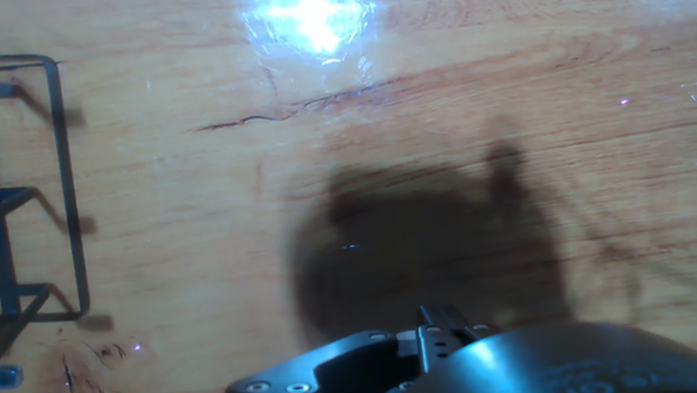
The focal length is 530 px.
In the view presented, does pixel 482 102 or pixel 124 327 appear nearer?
pixel 482 102

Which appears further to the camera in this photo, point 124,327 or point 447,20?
point 124,327

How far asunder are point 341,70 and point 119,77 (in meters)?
0.163

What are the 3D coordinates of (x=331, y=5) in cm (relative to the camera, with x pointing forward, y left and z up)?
(39.0, 1.2, 13.9)

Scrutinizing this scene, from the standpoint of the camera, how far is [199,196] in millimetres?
415

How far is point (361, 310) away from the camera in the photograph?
440mm

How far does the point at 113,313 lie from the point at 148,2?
0.242 m

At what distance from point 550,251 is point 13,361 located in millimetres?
448

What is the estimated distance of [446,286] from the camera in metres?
0.438

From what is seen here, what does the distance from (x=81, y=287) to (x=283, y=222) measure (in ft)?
0.554

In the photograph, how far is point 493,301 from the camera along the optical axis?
0.443m

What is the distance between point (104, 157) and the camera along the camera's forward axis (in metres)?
0.406

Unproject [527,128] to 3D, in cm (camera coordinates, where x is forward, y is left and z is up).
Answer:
(41.4, -13.9, 5.3)

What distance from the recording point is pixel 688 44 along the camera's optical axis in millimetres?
405

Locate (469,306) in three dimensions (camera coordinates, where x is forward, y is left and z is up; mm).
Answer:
(443, -101, -91)

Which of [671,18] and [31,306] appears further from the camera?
[31,306]

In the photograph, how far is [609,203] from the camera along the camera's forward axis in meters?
0.430

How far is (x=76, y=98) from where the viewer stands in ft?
1.300

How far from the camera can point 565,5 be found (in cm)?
39.6

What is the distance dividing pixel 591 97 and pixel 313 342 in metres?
0.295

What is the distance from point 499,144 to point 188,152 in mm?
240
